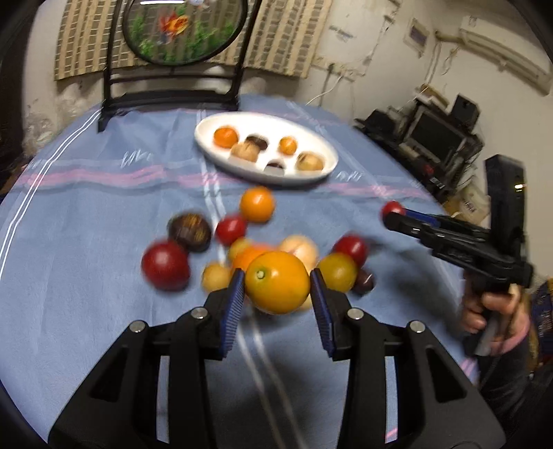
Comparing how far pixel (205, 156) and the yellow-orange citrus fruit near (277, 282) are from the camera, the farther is pixel (205, 156).
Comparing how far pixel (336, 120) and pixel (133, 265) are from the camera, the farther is pixel (336, 120).
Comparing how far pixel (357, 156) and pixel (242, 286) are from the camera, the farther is pixel (357, 156).
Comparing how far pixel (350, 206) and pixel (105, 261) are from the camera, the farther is pixel (350, 206).
